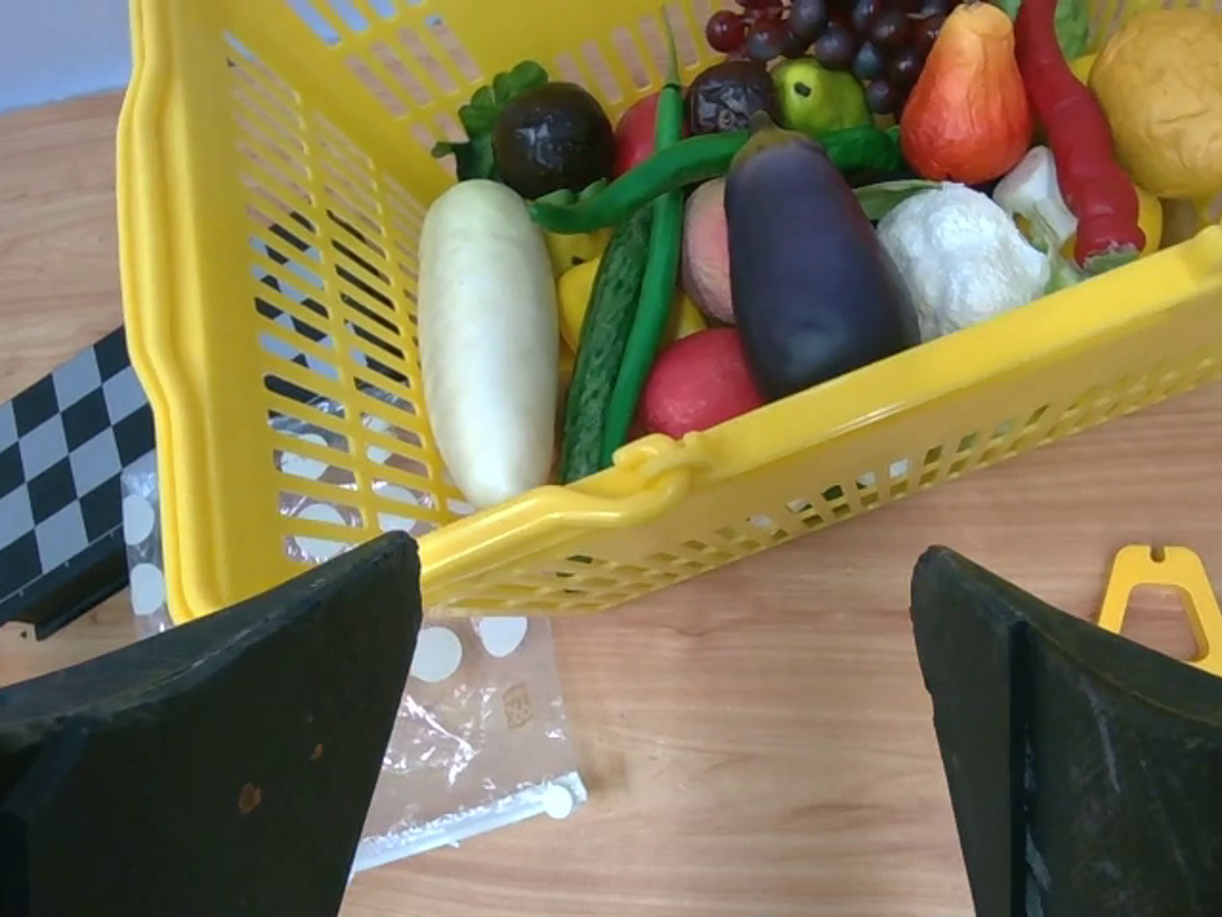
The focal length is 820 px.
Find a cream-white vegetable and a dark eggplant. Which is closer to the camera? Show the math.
Cream-white vegetable: pixel (487, 306), depth ≈ 36.6 cm
Dark eggplant: pixel (825, 319), depth ≈ 31.2 cm
Depths: 31.2 < 36.6
Closer: dark eggplant
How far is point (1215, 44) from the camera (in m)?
0.330
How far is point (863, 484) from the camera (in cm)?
35.0
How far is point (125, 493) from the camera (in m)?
0.513
